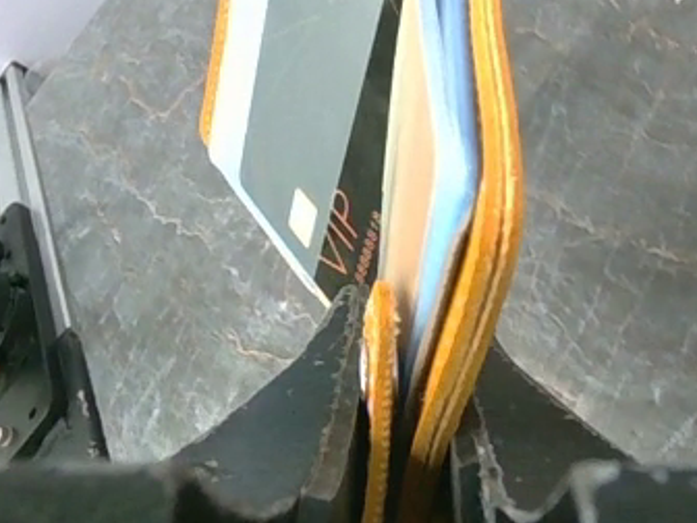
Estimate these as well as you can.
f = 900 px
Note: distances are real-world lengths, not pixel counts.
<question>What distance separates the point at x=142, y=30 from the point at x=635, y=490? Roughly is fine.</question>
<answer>59 cm.</answer>
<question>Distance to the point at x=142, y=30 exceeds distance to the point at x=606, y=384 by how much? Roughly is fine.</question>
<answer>34 cm.</answer>
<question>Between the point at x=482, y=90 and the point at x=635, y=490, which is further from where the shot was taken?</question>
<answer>The point at x=482, y=90.</answer>
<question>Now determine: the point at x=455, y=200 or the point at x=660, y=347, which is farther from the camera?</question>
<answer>The point at x=660, y=347.</answer>
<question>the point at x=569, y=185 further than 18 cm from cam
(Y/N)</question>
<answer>Y.</answer>
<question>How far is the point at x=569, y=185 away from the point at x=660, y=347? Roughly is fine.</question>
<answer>7 cm.</answer>
